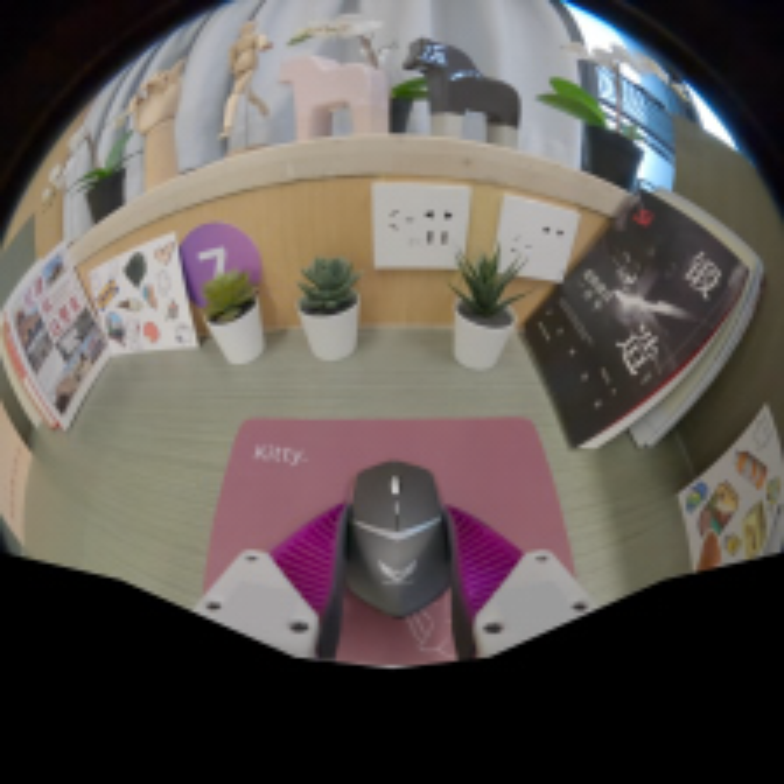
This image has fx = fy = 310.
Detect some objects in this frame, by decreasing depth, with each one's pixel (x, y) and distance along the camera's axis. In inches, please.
1. small potted succulent: [484, 323], 11.0 in
2. small potted succulent: [330, 306], 10.6 in
3. small potted succulent: [232, 302], 10.3 in
4. purple round sign: [211, 250], 10.3 in
5. white power socket: [540, 236], 10.1 in
6. white power socket: [418, 225], 10.0 in
7. pink mouse pad: [281, 474], 8.6 in

